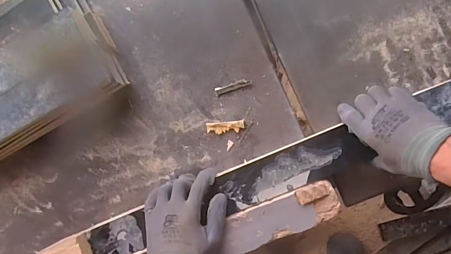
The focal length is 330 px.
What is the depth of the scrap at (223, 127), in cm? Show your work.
Opposite edges: (206, 129), (244, 125)
Physical span ≈ 6.4 cm
Span in pixels = sqrt((244 - 206)^2 + (129 - 125)^2) = 38 px
Distance = focal length * physical span / span in pixels = 330 * 6.4 / 38 = 55.6 cm
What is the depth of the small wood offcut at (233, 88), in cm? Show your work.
Opposite edges: (215, 93), (251, 80)
Physical span ≈ 6.3 cm
Span in pixels = sqrt((251 - 215)^2 + (93 - 80)^2) = 38 px
Distance = focal length * physical span / span in pixels = 330 * 6.3 / 38 = 54.7 cm
